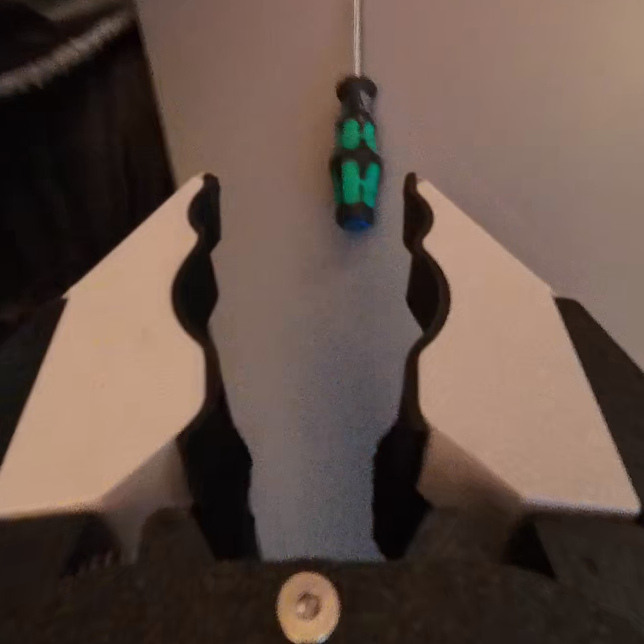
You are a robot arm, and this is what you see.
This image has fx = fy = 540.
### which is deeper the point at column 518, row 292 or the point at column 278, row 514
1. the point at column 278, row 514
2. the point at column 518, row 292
1. the point at column 278, row 514

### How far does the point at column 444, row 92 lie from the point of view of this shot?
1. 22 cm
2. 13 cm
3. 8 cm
1. 22 cm

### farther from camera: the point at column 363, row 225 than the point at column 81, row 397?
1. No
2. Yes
2. Yes

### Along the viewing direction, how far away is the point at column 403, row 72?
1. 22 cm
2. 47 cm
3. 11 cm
1. 22 cm

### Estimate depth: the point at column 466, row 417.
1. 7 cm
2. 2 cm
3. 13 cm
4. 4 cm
1. 7 cm

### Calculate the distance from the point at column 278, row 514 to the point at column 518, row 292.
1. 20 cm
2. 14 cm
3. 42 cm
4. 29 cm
2. 14 cm

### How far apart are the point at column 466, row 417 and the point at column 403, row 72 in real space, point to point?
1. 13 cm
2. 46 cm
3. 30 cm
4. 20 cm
4. 20 cm

